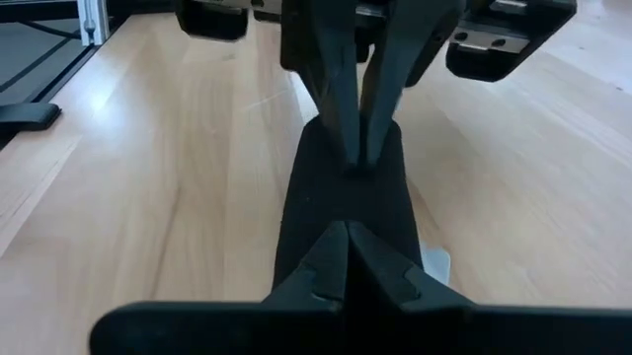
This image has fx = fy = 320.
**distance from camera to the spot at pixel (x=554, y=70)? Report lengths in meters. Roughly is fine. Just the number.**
0.25

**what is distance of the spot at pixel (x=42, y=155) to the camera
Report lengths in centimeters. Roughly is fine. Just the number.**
19

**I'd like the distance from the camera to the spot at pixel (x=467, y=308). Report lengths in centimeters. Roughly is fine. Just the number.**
4

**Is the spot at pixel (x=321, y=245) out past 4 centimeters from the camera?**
yes

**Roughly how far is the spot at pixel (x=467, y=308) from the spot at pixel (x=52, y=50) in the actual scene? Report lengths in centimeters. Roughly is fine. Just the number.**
40

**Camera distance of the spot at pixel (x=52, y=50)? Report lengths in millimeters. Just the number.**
303

